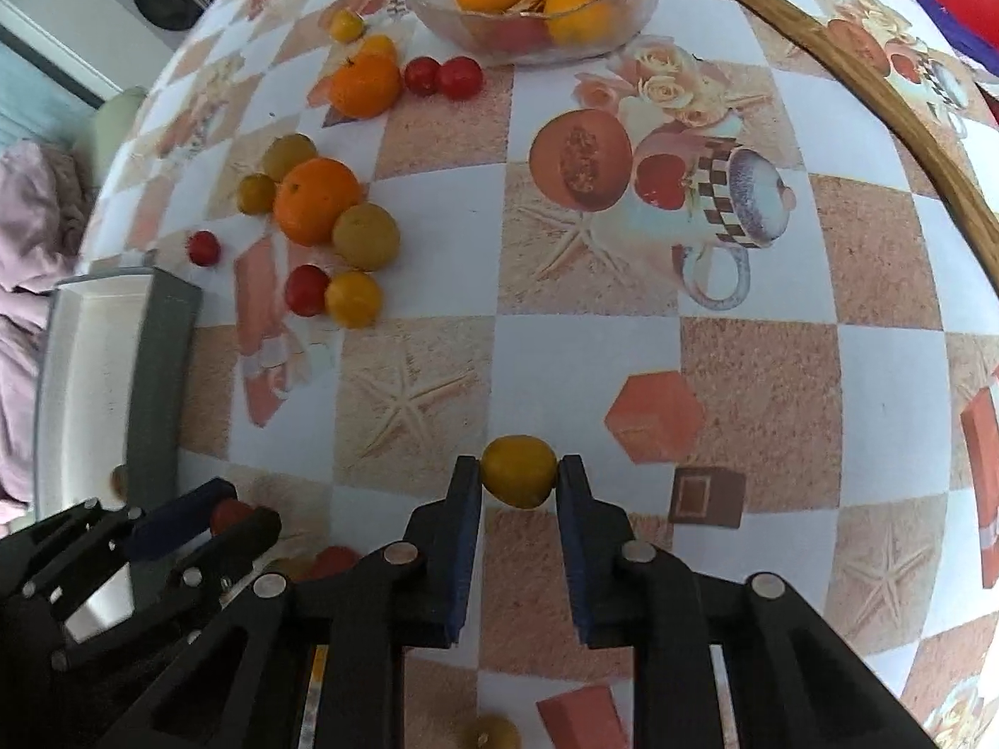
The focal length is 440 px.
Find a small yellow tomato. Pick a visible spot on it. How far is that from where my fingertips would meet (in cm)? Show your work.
Where the fingertips would meet: at (519, 481), depth ≈ 12.9 cm
Small yellow tomato: at (518, 471), depth ≈ 11.2 cm
Forward = object depth − fingertip depth = 11.2 − 12.9 = -1.7 cm
Right of the fingertips ≈ 0.0 cm
Down from the fingertips ≈ -0.8 cm
Straight-line distance = √(forward² + right² + down²) = √((-1.7)² + 0.0² + (-0.8)²) = 1.9 cm
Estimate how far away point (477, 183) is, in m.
0.17
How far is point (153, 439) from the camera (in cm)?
16.0
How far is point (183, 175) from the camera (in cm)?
22.4
